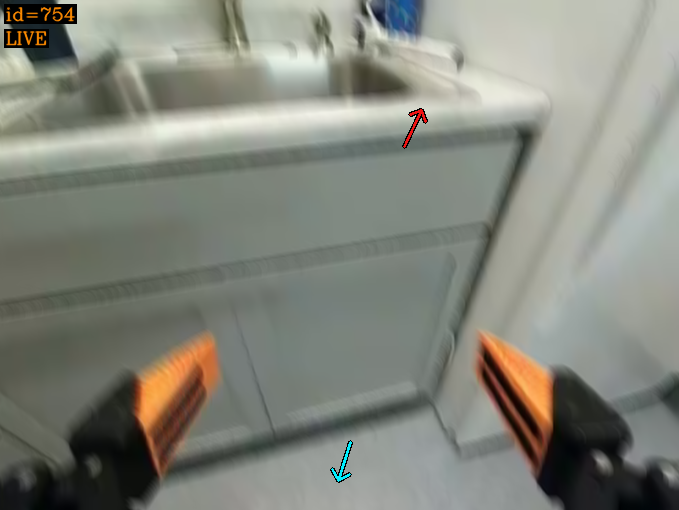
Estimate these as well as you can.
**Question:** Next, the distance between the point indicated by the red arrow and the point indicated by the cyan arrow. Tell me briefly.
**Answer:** Estimated: 682 mm.

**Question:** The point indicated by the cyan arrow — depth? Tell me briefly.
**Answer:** 645 mm.

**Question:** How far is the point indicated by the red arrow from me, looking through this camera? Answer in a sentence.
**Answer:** It's about 373 mm away.

